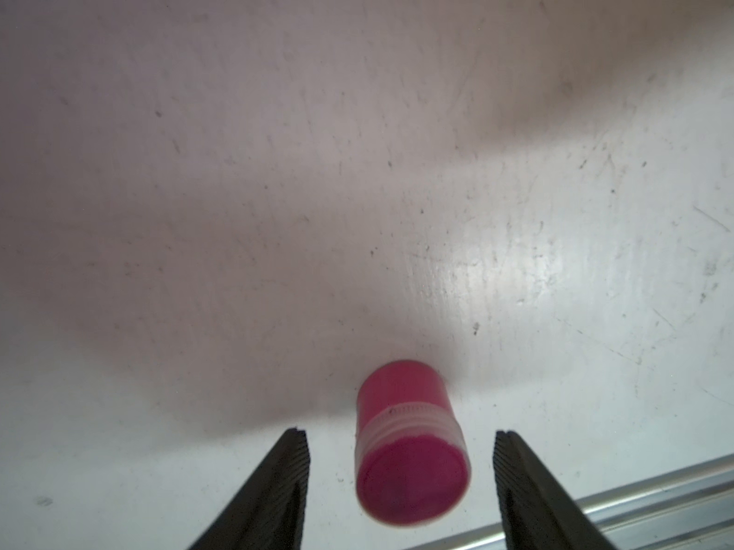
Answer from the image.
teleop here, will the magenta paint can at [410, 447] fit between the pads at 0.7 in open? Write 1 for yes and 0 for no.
0
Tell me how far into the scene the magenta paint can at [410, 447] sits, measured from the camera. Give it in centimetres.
8.4 cm
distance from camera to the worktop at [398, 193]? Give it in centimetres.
9.4 cm
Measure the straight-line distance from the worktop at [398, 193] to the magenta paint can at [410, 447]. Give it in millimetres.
67 mm
